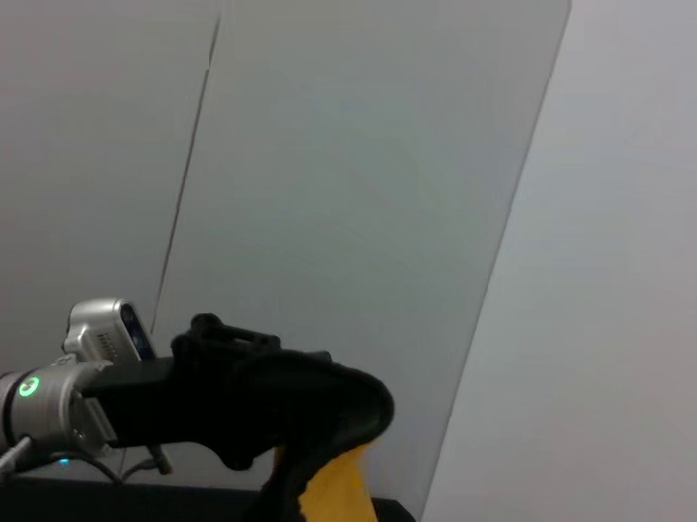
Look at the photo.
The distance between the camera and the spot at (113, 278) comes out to 26.6 inches.
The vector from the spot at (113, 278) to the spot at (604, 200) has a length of 20.2 inches.
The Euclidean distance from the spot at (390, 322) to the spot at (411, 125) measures 9.1 inches.
